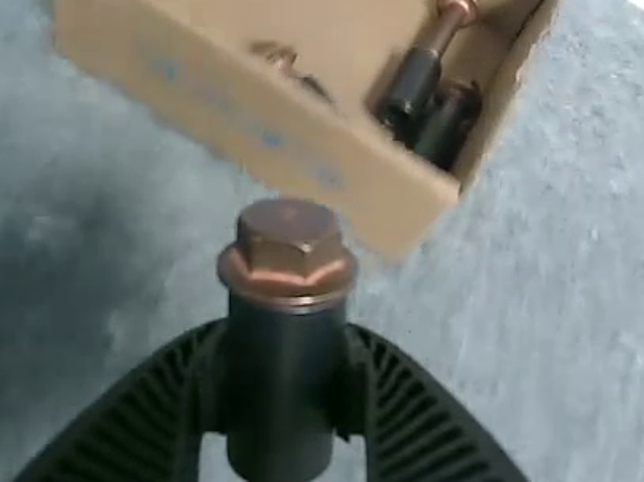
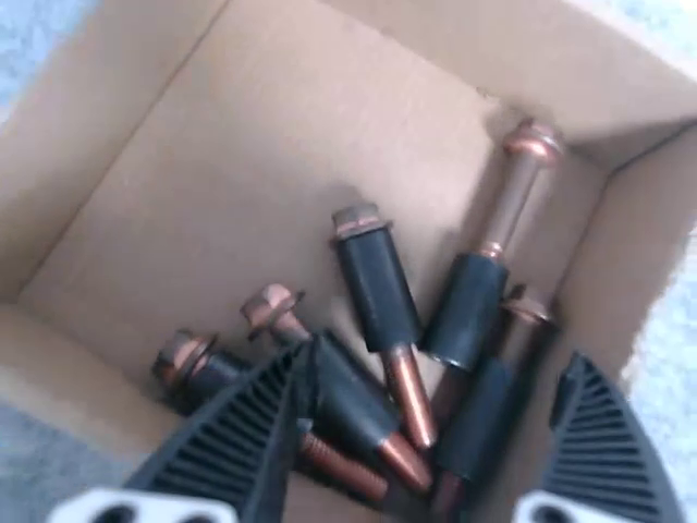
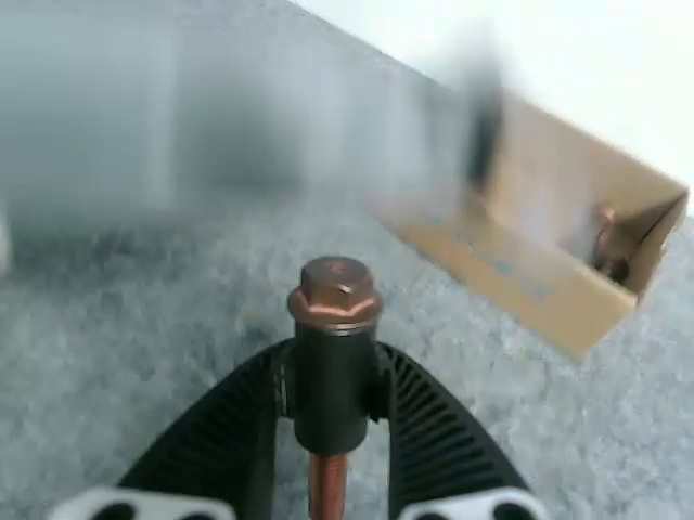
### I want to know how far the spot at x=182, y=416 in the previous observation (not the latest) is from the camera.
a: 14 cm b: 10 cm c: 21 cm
a

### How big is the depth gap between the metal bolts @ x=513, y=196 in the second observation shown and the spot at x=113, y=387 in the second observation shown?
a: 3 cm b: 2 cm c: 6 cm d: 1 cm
a

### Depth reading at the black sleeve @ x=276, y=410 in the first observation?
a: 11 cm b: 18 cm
a

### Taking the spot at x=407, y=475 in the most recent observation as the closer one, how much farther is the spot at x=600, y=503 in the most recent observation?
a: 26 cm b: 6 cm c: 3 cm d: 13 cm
d

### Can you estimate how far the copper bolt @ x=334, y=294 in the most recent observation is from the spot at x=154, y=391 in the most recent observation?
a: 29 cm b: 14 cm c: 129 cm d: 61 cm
b

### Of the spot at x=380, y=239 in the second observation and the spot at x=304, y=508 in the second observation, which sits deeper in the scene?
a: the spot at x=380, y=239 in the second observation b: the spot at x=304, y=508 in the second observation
a

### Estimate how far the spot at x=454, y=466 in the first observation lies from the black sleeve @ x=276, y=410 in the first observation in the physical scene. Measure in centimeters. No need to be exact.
3 cm.

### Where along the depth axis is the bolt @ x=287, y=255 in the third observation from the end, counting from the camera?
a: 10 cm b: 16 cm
a

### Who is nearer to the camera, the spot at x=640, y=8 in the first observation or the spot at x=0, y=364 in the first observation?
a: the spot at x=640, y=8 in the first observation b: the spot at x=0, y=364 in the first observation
b

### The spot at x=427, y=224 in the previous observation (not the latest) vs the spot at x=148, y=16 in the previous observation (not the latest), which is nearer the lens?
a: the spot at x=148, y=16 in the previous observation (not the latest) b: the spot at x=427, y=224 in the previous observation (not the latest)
a

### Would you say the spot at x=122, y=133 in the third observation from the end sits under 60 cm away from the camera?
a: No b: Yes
b

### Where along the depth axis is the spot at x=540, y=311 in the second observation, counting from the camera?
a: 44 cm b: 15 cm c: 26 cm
b

